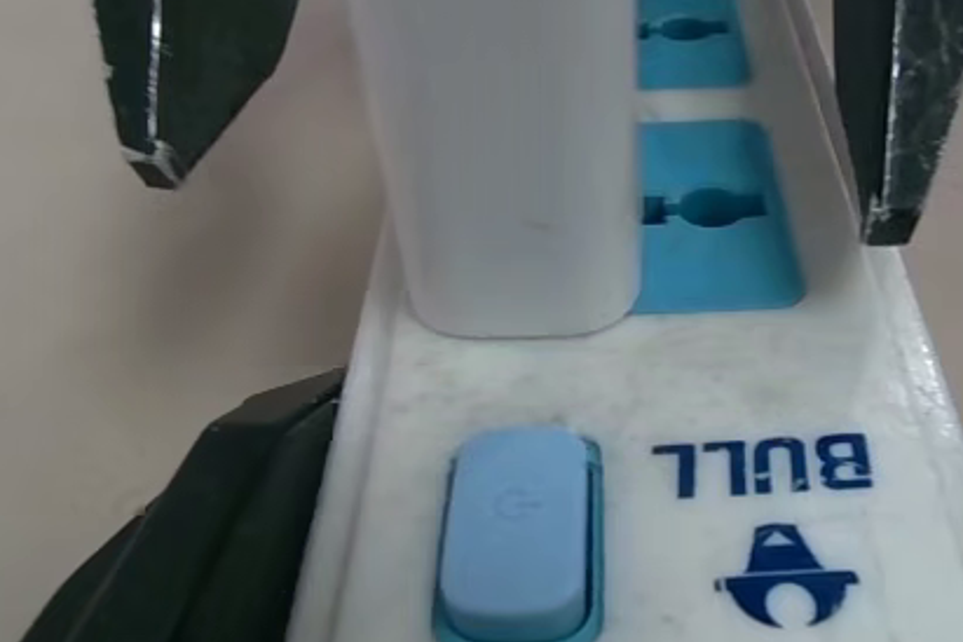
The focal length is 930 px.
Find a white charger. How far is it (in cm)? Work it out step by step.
Location: (481, 48)
Endpoints: (358, 53), (635, 51)
Size in pixels = √((635 - 358)² + (53 - 51)²) = 277 px
Actual size ≈ 2.1 cm
Depth = focal length × actual size / size in pixels = 930 × 2.1 / 277 = 7.1 cm
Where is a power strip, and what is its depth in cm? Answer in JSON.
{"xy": [783, 472], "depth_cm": 7.7}
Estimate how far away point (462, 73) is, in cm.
6.9
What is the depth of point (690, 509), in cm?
7.4
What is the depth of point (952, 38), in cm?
7.5
